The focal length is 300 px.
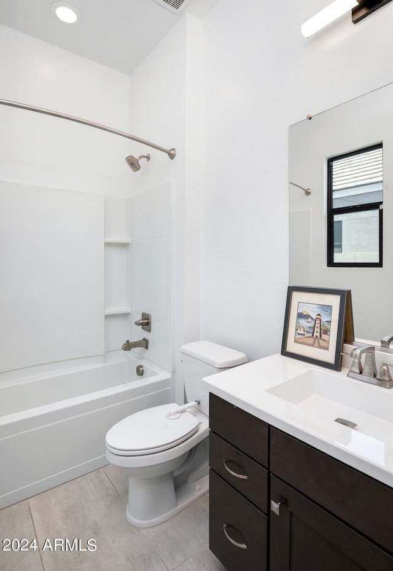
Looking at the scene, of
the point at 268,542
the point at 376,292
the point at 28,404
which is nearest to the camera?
the point at 268,542

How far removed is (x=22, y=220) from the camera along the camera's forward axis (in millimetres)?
2162

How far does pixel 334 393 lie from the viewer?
110 centimetres

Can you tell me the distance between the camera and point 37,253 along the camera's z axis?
87.7 inches

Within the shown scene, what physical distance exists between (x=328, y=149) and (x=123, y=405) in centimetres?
183

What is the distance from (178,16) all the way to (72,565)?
3071 millimetres

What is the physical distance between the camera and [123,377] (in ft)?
8.41

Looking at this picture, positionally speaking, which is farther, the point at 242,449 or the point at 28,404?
the point at 28,404

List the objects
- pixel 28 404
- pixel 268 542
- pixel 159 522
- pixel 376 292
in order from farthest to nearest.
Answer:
pixel 28 404
pixel 159 522
pixel 376 292
pixel 268 542

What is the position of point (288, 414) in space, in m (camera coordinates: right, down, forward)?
(0.26, 0.37, 0.86)

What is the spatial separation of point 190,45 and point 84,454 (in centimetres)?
269

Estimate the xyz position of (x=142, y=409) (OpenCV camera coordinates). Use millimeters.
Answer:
(-368, 835, 2012)

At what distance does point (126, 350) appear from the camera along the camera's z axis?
2266 mm

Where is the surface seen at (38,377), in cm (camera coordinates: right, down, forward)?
(-117, 68, 221)

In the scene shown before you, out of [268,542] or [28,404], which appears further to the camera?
[28,404]

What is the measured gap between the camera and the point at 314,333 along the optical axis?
1257mm

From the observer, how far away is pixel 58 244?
2.31 meters

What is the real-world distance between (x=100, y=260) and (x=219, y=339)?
1243 millimetres

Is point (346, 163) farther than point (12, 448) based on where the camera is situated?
No

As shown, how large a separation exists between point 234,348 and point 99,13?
2.32m

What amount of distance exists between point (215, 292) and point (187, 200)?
65 centimetres

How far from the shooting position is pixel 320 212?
1.32m

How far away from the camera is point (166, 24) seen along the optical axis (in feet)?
6.70
